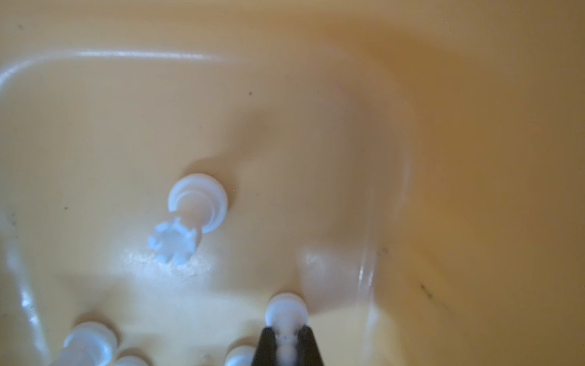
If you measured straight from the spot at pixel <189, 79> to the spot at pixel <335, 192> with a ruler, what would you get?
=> It's about 5.5 centimeters.
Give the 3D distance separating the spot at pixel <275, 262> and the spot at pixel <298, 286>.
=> That's roughly 1.3 centimeters.
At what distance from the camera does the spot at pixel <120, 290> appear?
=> That's 9.7 centimeters.
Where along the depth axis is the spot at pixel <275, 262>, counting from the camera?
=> 9.7 centimeters.
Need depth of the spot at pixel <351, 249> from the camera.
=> The spot at pixel <351, 249> sits about 9.7 centimeters away.
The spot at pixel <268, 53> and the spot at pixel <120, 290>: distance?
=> About 9.3 centimeters.
